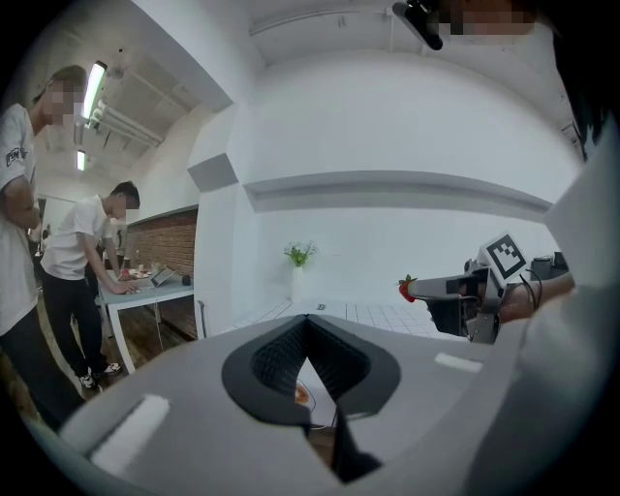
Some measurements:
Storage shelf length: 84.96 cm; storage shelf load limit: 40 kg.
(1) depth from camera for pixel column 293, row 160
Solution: 789mm
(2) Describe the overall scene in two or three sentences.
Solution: A wide-angle view from a gripper shows a bright room with white walls, a white table and a brick section at the left. Two people in white T-shirts are on the left, one leaning over a table, while another person is partly visible at the upper right. At the right, a second gripper with a patterned cube on it holds a small red item.
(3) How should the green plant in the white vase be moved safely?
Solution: Grip the vase gently and keep it upright.
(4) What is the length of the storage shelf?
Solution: 84.96 cm
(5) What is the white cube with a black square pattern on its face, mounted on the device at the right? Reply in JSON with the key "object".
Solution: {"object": "fiducial marker cube"}
